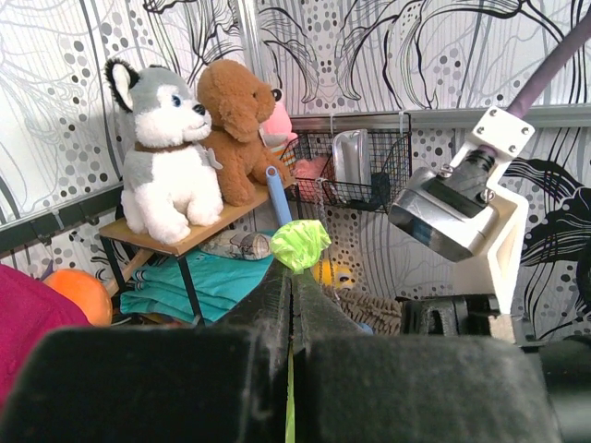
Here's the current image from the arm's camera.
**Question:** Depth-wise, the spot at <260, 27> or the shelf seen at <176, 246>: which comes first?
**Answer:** shelf seen at <176, 246>

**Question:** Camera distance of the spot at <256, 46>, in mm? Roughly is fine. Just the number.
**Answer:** 822

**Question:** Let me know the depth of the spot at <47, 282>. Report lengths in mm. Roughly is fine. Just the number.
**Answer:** 510

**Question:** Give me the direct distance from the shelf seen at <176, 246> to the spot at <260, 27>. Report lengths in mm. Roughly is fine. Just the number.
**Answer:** 585

